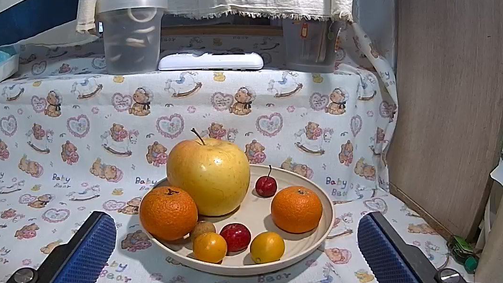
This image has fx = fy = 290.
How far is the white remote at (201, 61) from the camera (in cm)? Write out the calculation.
True span ≈ 14.0 cm
Edge pixels: (159, 62), (263, 61)
Span in the image = √((263 - 159)² + (62 - 61)²) = 104 px
Distance from the camera = focal length · true span / span in the image = 290 · 14.0 / 104 = 39.0 cm
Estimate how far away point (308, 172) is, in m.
0.39
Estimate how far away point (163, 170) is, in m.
0.39
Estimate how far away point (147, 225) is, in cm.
22.6
